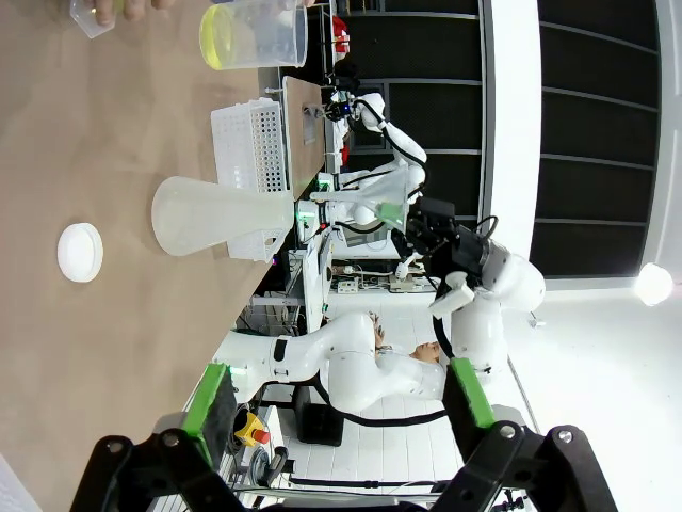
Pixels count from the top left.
Query: Is it the case that the spot at 557,126 is closer to the camera than the spot at 423,482? (yes/no)
Result: no
Query: Depth check: is the spot at 216,123 in front of the spot at 622,153 from the camera's point of view? (yes/no)
Result: yes
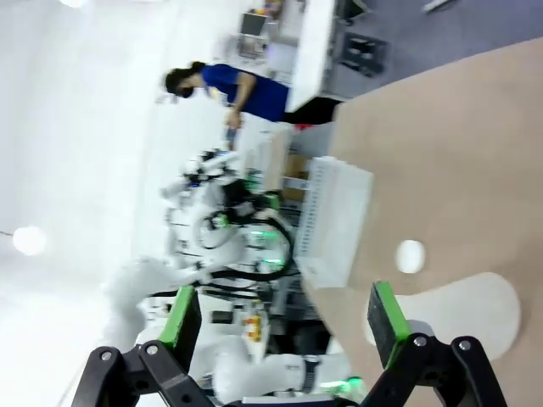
Query: Is it the case that the spot at 482,34 is closer to the camera than the spot at 135,103? (yes/no)
Result: yes
Query: Depth check: is the spot at 306,320 in front of the spot at 32,95 from the camera's point of view? (yes/no)
Result: yes
